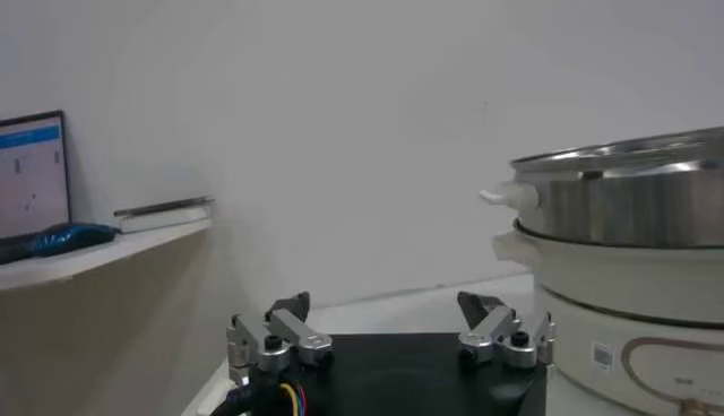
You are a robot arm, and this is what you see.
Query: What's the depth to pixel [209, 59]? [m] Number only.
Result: 0.651
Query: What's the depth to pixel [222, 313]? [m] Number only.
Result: 0.712
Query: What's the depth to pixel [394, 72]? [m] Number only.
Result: 0.643
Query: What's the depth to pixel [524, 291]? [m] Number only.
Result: 0.628
